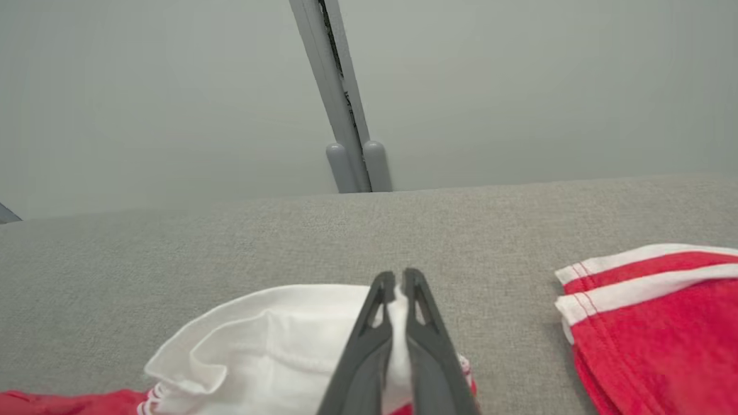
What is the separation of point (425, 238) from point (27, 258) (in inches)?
16.74

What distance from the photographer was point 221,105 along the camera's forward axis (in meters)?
0.67

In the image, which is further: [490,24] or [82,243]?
[490,24]

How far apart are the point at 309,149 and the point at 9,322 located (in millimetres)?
487

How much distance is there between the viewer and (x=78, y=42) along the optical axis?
63.7 cm

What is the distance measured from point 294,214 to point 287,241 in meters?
0.05

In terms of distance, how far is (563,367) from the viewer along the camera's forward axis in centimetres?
17.9

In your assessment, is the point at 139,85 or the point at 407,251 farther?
the point at 139,85

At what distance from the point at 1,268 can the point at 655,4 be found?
0.83m

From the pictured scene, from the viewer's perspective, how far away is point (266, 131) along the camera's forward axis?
2.252 feet

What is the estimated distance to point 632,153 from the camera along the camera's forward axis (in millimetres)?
573

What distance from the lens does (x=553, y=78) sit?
1.734 ft

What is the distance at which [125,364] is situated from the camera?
23.7 cm

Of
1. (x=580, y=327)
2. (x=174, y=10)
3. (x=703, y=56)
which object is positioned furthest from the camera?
(x=174, y=10)

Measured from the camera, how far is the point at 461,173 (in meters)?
0.67

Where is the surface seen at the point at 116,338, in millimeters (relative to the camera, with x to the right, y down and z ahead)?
(-186, 96, 257)

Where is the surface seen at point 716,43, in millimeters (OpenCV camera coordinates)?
(468, -225, 452)

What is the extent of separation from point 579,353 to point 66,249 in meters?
0.48

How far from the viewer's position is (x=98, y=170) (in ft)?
2.74

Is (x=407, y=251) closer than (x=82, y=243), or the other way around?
(x=407, y=251)

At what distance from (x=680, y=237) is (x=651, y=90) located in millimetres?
397

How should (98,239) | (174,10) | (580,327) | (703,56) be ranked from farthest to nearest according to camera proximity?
(174,10) → (703,56) → (98,239) → (580,327)

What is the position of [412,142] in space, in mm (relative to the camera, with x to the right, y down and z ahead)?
(78, -115, 645)
